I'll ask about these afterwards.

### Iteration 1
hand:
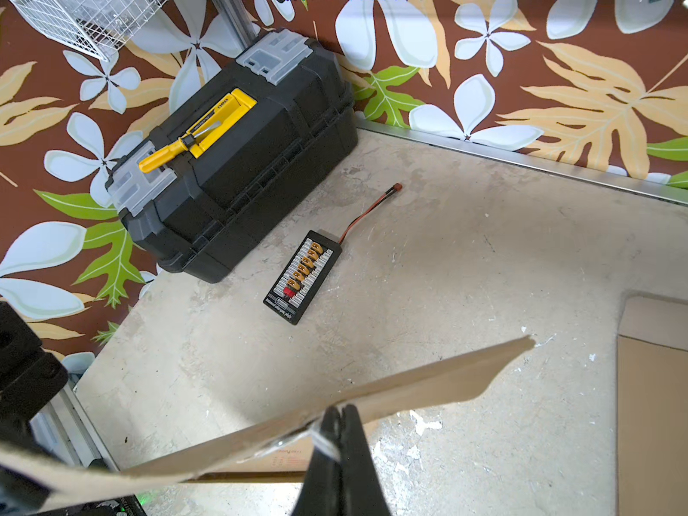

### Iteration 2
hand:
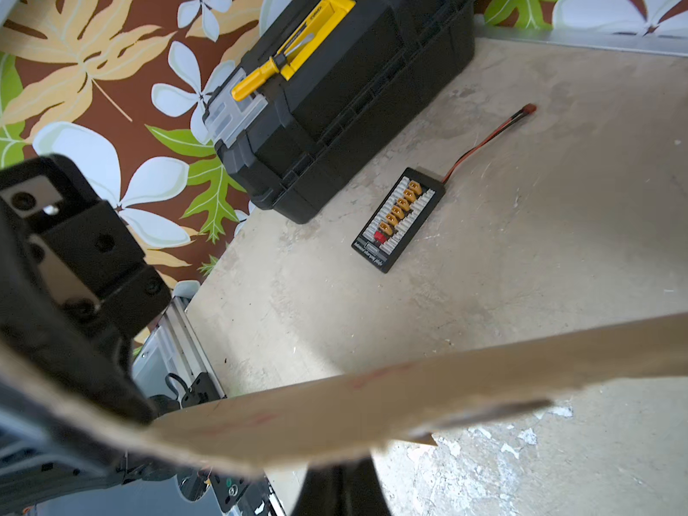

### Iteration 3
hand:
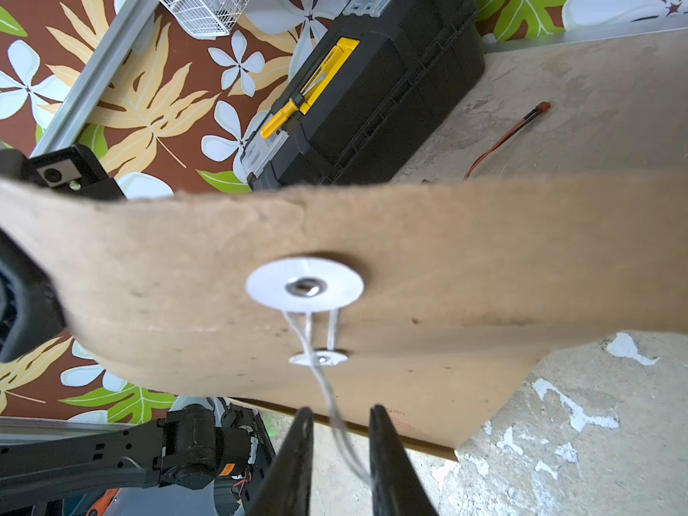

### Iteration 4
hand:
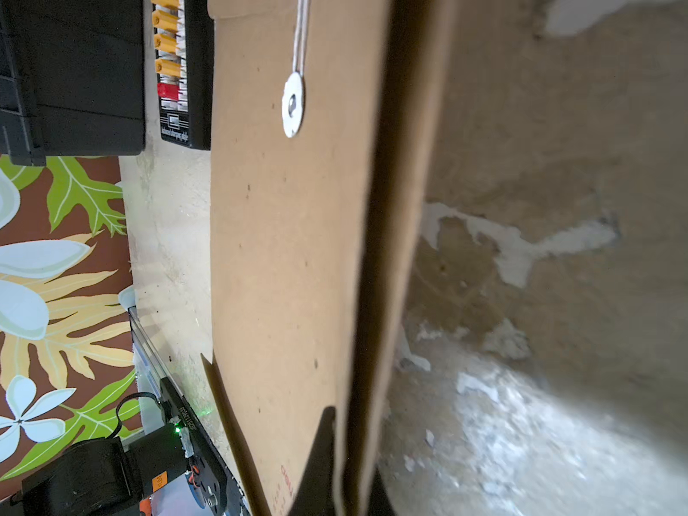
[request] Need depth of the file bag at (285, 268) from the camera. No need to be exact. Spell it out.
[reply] Eighteen centimetres.
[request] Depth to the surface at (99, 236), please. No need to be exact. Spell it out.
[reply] Fifty centimetres.
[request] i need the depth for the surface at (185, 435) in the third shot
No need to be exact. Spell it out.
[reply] Thirty-nine centimetres.
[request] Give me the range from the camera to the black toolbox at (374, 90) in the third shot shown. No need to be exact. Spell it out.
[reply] Forty-one centimetres.
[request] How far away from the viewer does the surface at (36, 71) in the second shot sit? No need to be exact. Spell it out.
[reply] Thirty-six centimetres.
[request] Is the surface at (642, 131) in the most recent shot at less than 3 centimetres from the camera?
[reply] No.
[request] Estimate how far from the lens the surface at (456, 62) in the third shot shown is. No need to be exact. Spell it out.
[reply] Forty-four centimetres.
